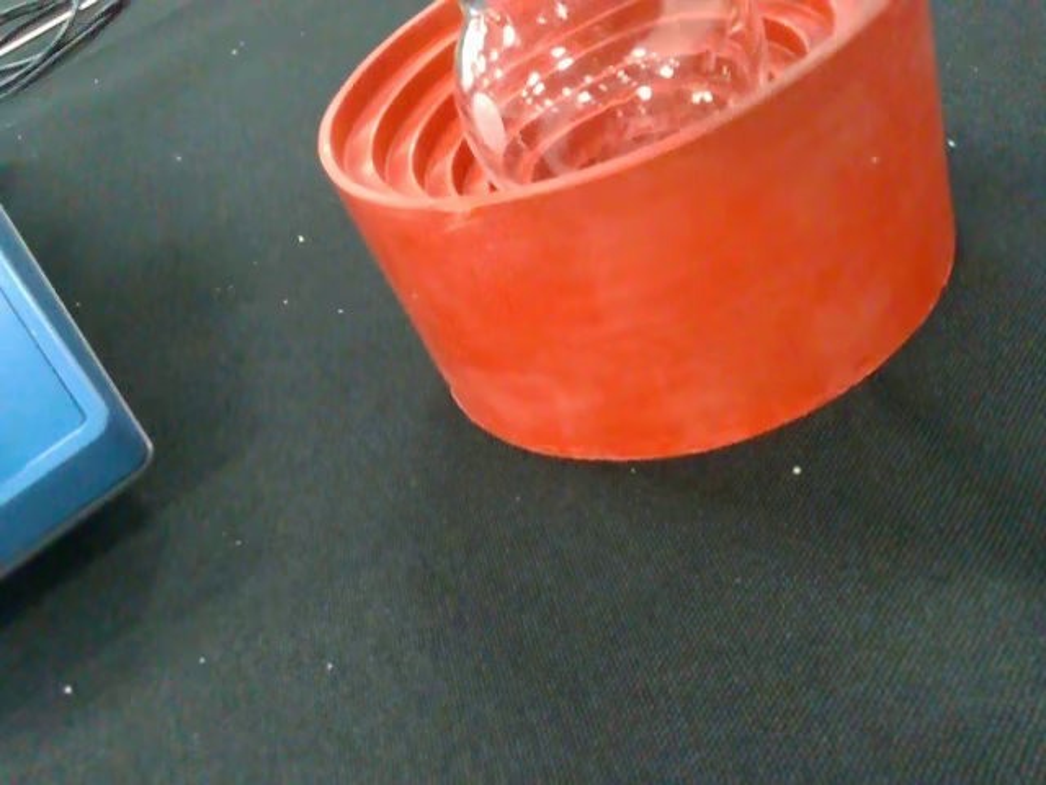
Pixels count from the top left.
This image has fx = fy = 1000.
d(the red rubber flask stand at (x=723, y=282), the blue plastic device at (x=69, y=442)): 111 mm
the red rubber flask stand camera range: 131 mm
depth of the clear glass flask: 153 mm
